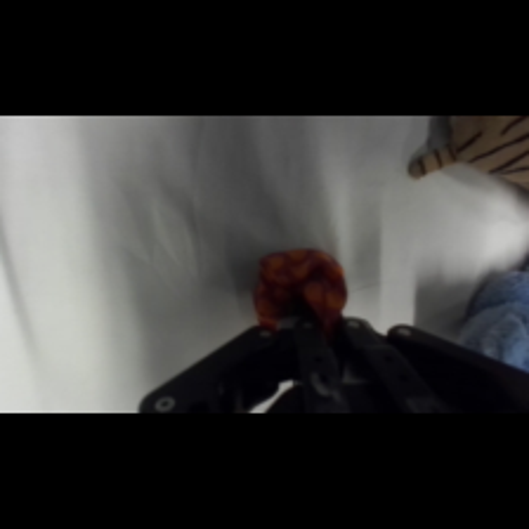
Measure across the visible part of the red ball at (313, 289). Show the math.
Real size: about 4.4 cm
Opposite edges: (256, 287), (346, 291)
Size in pixels = sqrt((346 - 256)^2 + (291 - 287)^2) = 90 px
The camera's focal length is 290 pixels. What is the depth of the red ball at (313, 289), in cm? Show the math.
Distance from the camera = focal length * real size / size in pixels = 290 * 4.4 / 90 = 14.2 cm
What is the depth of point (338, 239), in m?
0.17
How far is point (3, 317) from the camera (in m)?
0.15
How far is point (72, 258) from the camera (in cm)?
14.9
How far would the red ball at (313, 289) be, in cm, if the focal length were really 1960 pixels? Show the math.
Distance from the camera = focal length * real size / size in pixels = 1960 * 4.4 / 90 = 95.8 cm
